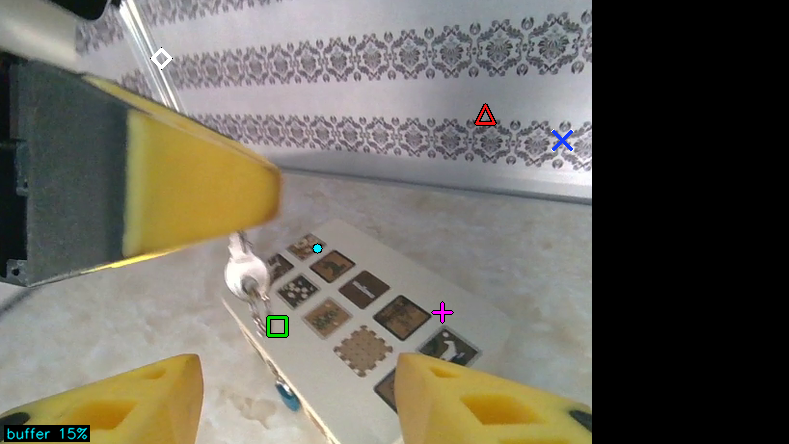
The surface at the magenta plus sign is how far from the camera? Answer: Roughly 33.9 centimetres.
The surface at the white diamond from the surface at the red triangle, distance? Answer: Roughly 68.0 centimetres.
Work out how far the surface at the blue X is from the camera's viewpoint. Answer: Roughly 51.4 centimetres.
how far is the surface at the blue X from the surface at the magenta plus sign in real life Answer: Roughly 34.9 centimetres.
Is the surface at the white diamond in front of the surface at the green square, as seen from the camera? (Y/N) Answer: N.
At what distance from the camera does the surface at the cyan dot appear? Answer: Roughly 44.8 centimetres.
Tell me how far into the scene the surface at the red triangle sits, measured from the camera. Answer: Roughly 55.0 centimetres.
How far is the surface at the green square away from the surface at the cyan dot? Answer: Roughly 11.3 centimetres.
